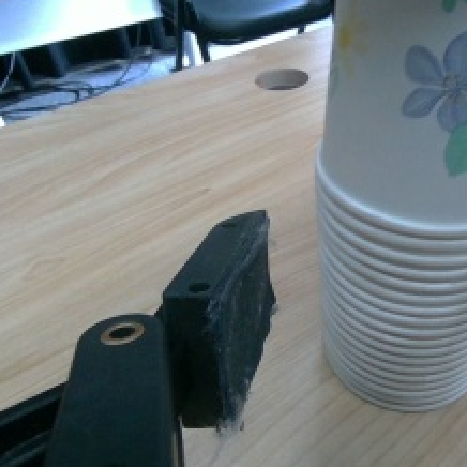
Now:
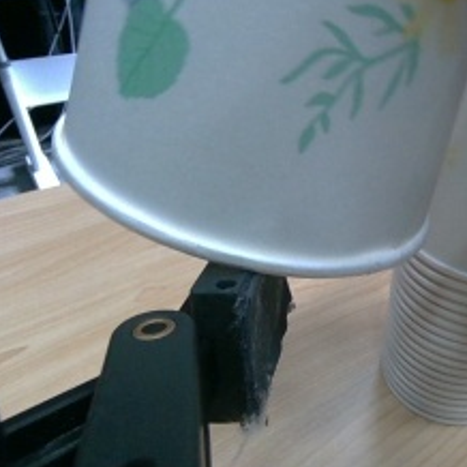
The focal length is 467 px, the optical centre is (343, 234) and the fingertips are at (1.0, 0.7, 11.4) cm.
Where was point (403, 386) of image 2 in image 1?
[349, 371]
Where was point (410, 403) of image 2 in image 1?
[357, 389]
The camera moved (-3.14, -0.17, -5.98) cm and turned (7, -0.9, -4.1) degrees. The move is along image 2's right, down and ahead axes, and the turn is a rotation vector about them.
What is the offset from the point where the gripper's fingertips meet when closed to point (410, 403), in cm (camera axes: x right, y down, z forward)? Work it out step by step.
Match in image 1: (357, 389)
Lens distortion: small
With the camera's turn undone = (357, 389) rotated by (-7, 0.9, 4.1) degrees = (351, 456)
Shift in x = 351 − 410 = -59 px
Pixels from centre = 351 − 343 = 8 px
Depth = (focal length × move right − pixels from centre × move ahead) ÷ shift = (467 × (-3.14) − 8 × (-5.98)) ÷ (-59) = (-1466.38 − (-47.84)) ÷ (-59) = -1418.54 ÷ (-59) = 24.0 cm
Right of the camera = (x − centre x) × depth ÷ focal length = (410 − 343) × 24.0 ÷ 467 = 3.4 cm
Down from the camera = (y − centre y) × depth ÷ focal length = (403 − 234) × 24.0 ÷ 467 = 8.7 cm
Offset = (right, down, depth) − fingertips = (3.4, 8.7, 24.0) − (1.0, 0.7, 11.4) = (2.4, 8.0, 12.6) cm
If I closed now, would that point be between the fingertips? no
